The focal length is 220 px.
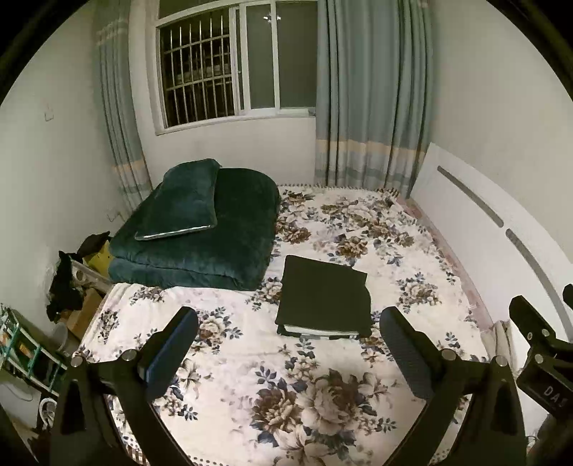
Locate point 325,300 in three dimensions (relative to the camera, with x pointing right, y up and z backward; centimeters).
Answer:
(11.4, -18.7, -66.8)

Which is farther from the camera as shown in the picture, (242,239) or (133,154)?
(133,154)

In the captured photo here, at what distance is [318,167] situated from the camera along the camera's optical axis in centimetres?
153.6

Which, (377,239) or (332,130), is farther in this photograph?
(332,130)

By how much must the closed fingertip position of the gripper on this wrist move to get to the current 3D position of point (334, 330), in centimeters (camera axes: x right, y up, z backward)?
(13.6, -23.4, -48.4)

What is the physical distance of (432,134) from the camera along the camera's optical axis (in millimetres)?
1202

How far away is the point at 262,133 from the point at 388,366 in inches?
63.23

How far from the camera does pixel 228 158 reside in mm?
1601

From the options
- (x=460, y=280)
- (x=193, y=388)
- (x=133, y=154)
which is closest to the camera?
(x=193, y=388)

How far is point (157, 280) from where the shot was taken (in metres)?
0.828

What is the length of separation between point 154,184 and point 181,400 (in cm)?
187.8

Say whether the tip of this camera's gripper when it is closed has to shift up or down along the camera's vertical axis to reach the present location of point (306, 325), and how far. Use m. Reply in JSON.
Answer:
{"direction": "down", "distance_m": 0.214}

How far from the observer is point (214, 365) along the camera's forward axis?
585 mm

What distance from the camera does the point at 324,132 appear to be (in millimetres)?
1363

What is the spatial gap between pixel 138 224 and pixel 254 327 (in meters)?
0.787

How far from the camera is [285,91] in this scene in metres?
1.360

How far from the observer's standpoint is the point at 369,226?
3.682 feet

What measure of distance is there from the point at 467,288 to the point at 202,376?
3.832 feet

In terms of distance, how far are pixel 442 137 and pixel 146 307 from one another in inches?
76.90

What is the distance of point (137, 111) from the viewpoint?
1280mm

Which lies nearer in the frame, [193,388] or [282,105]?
[193,388]

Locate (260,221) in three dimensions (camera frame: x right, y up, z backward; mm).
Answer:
(-131, 91, -960)

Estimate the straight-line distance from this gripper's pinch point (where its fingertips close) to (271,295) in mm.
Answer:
711

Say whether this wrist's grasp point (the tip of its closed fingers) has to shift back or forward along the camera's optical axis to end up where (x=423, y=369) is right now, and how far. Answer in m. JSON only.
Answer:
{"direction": "back", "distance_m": 0.065}

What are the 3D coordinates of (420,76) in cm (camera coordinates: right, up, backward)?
(91.6, 116.3, -98.1)

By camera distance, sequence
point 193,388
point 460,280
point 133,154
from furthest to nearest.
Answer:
point 133,154 → point 460,280 → point 193,388

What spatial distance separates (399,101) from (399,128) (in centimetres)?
20.7
